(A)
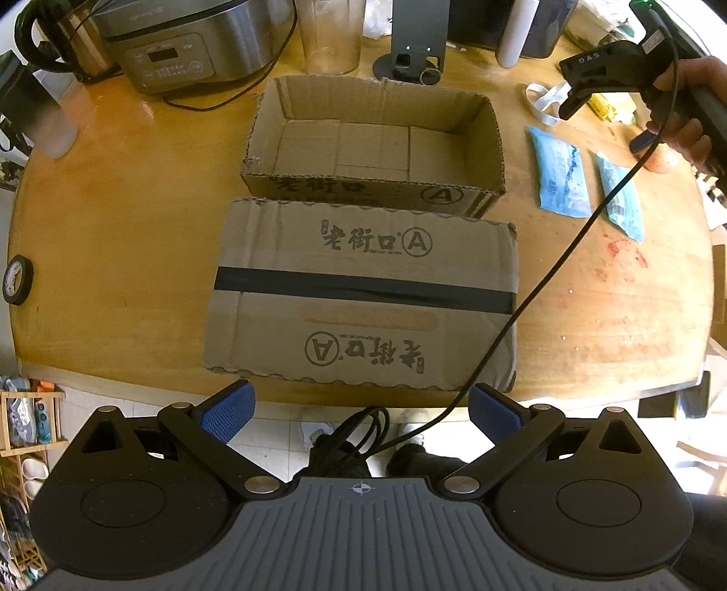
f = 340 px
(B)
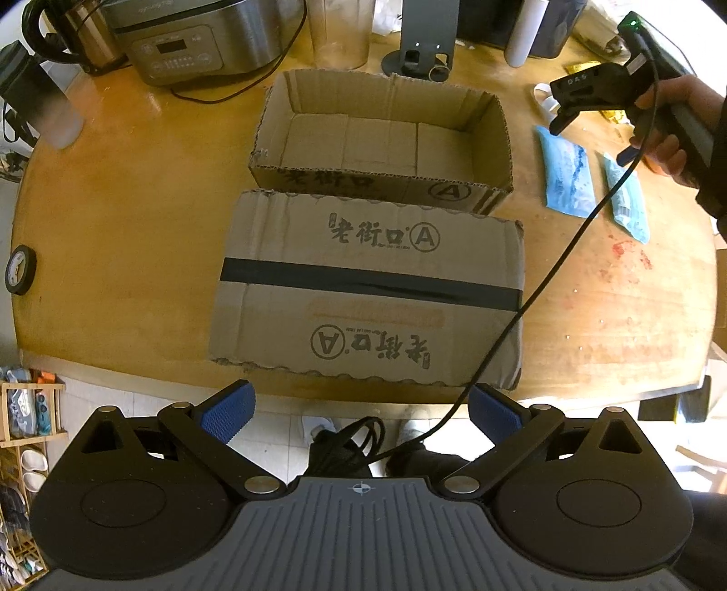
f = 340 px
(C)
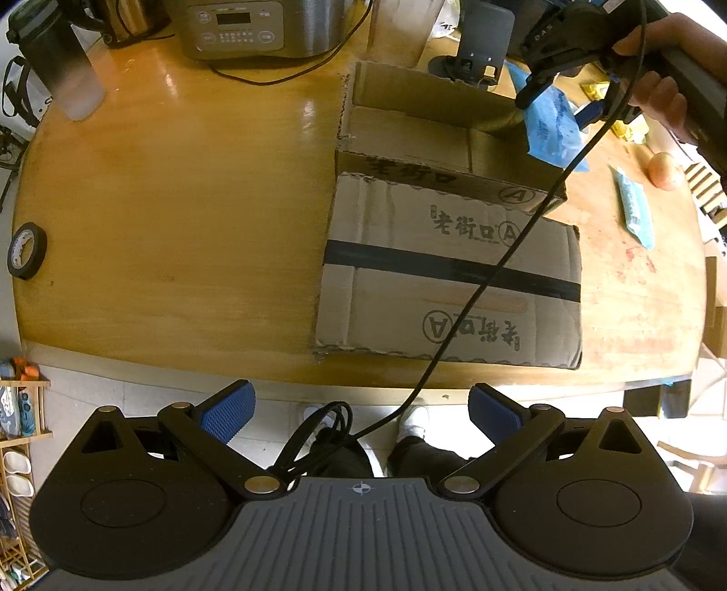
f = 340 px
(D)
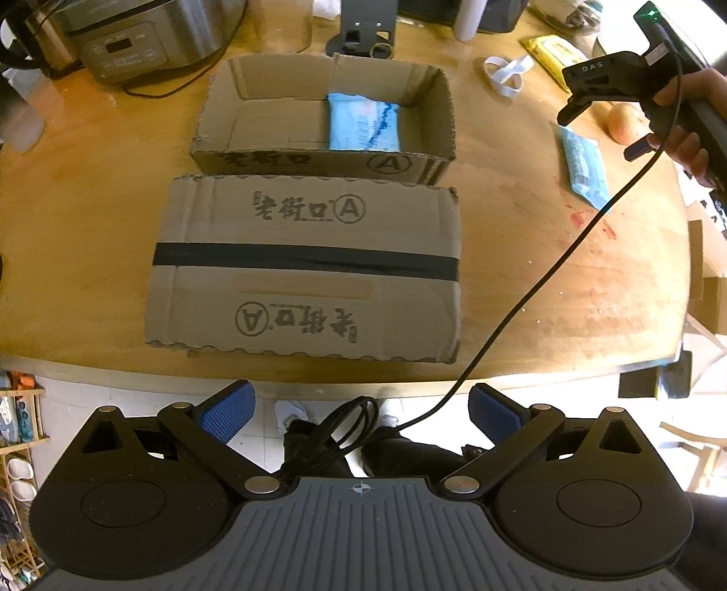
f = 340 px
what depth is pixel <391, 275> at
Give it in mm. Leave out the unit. 226
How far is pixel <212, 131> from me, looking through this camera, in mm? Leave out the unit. 275
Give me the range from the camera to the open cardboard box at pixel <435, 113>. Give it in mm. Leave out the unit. 291
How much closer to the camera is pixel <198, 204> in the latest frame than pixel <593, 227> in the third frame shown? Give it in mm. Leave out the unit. 152
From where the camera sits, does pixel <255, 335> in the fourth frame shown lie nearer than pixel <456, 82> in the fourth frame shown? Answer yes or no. yes
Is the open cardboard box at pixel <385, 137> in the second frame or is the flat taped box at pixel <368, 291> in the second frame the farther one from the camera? open cardboard box
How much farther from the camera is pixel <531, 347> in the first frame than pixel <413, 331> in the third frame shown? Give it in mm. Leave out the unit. 91
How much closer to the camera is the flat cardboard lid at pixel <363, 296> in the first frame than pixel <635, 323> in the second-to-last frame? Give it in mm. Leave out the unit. 130
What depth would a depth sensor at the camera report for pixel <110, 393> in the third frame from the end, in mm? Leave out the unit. 967
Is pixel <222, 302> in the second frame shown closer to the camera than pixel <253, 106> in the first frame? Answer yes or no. yes
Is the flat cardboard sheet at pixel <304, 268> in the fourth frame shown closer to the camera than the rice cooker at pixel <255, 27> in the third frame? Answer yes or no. yes
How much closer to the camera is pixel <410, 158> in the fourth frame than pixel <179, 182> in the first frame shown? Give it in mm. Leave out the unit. 82
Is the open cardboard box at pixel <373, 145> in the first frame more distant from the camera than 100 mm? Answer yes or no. yes
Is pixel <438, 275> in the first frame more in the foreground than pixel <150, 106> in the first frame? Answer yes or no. yes
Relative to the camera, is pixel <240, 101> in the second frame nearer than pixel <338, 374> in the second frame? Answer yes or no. no
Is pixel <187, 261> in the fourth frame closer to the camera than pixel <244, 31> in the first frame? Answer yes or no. yes
